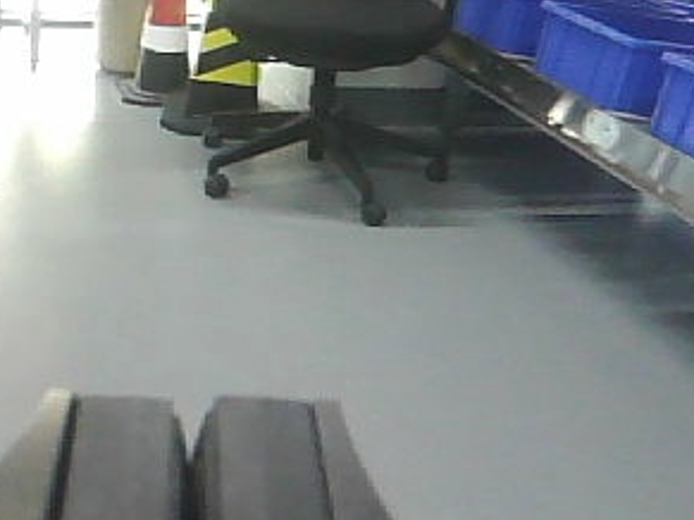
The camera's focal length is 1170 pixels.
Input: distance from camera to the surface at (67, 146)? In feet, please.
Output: 9.7
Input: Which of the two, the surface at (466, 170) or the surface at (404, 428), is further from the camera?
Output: surface at (466, 170)
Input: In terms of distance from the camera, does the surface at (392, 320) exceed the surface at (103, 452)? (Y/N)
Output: Y
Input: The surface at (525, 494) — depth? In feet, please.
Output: 5.8
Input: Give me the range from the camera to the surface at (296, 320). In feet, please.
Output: 7.1
